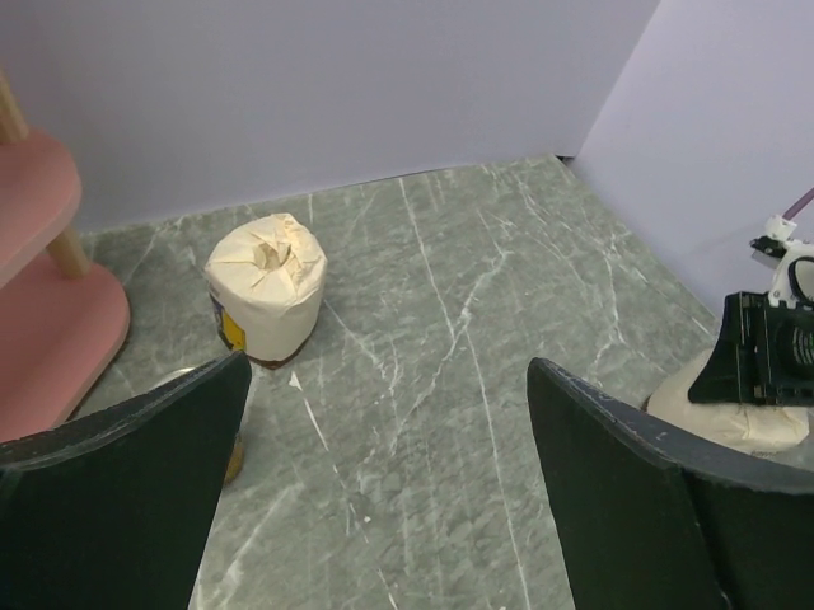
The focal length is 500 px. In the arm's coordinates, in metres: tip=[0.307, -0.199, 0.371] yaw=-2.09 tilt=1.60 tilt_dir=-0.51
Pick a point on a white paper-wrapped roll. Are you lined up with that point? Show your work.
White paper-wrapped roll: at (267, 267)
Going straight down, the gripper lands at: (313, 603)
Gap right in the image ~ -0.086 m
Gap up in the image ~ 0.259 m
Image right, in the arm's axes = (cos(yaw), sin(yaw)) = (cos(-2.09), sin(-2.09)) = (-0.496, -0.868)
Image up, in the arm's axes = (-sin(yaw), cos(yaw)) = (0.868, -0.496)
Move = gap right * image right + gap up * image up = -0.086 * (-0.496, -0.868) + 0.259 * (0.868, -0.496) = (0.267, -0.054) m
Target = tip + move = (0.307, -0.199) + (0.267, -0.054) = (0.574, -0.253) m
Distance to move = sqrt(0.267**2 + (-0.054)**2) = 0.272 m
Lined up (within 0.02 m)? 0.272 >= 0.02, so no
